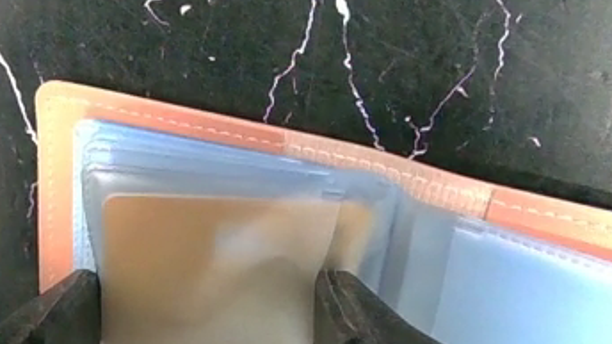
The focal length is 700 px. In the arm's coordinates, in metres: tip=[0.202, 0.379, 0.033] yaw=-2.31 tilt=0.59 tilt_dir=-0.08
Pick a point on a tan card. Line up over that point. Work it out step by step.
Tan card: pixel (209, 305)
Spot straight below the gripper: (207, 283)
Gap right in the image ≈ 0.000 m
Gap up in the image ≈ -0.005 m
Image right, in the arm's axes = (cos(yaw), sin(yaw)) = (cos(-2.31), sin(-2.31)) = (-0.674, -0.739)
Image up, in the arm's axes = (-sin(yaw), cos(yaw)) = (0.739, -0.674)
Move = gap right × image right + gap up × image up = 0.000 × (-0.674, -0.739) + (-0.005) × (0.739, -0.674) = (-0.004, 0.003) m
New position = tip + move = (0.202, 0.379) + (-0.004, 0.003) = (0.198, 0.382) m
Distance to move = √((-0.004)² + 0.003²) = 0.005 m
Already lined up (within 0.02 m)? 0.005 < 0.02, so yes
